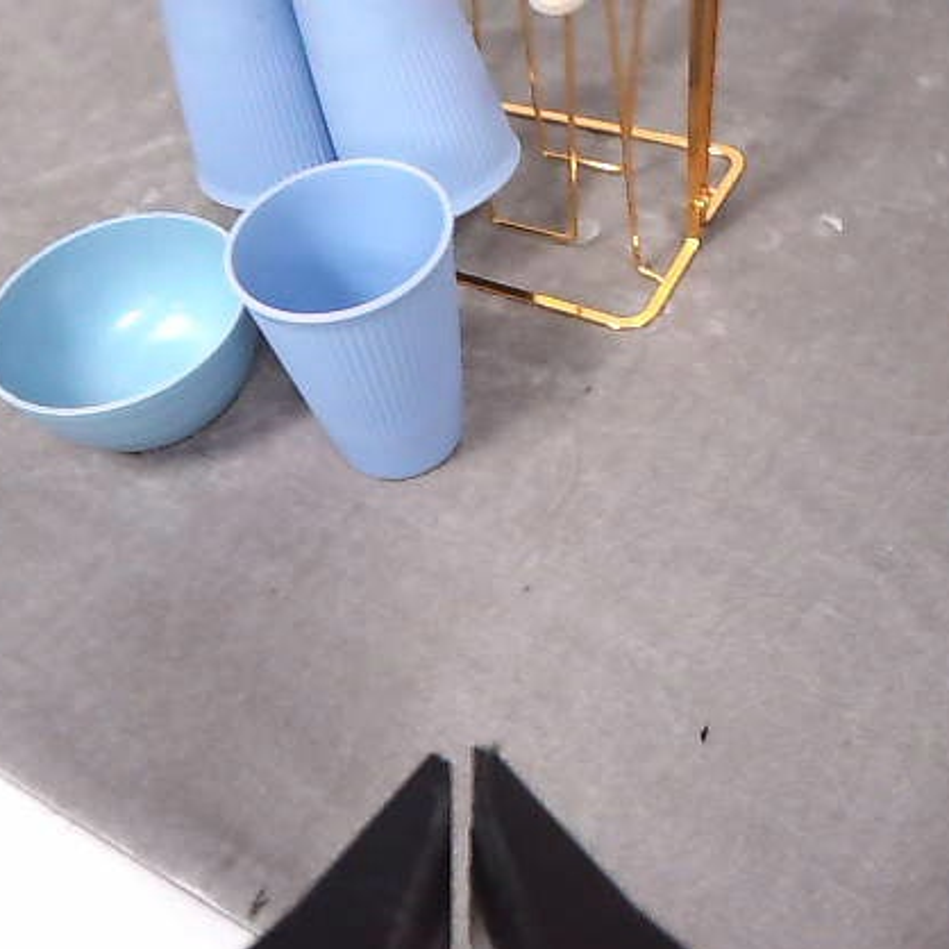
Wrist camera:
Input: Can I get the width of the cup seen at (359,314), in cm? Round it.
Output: 7 cm.
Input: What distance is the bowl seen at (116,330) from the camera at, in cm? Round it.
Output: 49 cm.
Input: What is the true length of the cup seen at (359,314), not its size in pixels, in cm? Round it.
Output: 12 cm.
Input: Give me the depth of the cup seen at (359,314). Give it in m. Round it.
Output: 0.34 m.
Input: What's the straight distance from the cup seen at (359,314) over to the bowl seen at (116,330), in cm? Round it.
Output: 20 cm.
